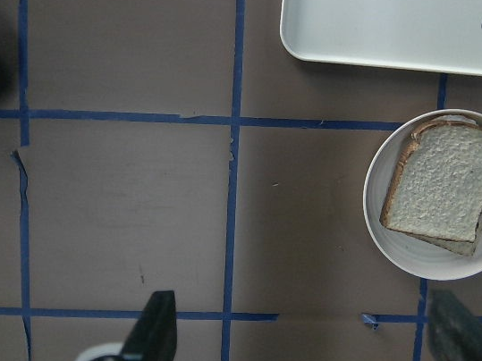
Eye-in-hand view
Q1. how far left right up down to get on the tray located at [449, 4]
Answer in cm. Positive means right and down.
A1. (+19.5, -19.1)

Q2. How much farther forward along the tool axis is the plate located at [421, 258] than the fingertips in cm?
A2. 32.9

Q3. I'm aiming for the plate located at [421, 258]: left or right from here?
A3. right

Q4. What about the bread, within 70 centimetres of the jaw tips? Yes or no?
A4. Yes.

Q5. How far is the tray from me, looking through this camera in cm?
A5. 47.6

